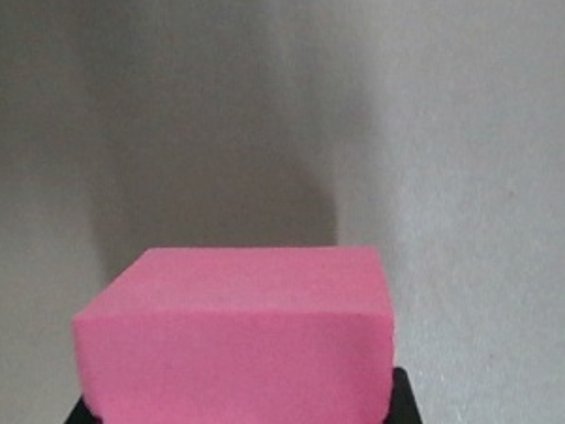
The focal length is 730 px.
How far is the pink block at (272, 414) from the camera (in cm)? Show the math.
Physical size ≈ 5.3 cm
Opposite edges: (96, 414), (385, 414)
Size in pixels = 385 − 96 = 289 px
Distance = focal length × physical size / size in pixels = 730 × 5.3 / 289 = 13.4 cm
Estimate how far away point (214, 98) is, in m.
0.224
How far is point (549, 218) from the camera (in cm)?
22.5
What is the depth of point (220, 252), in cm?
18.6
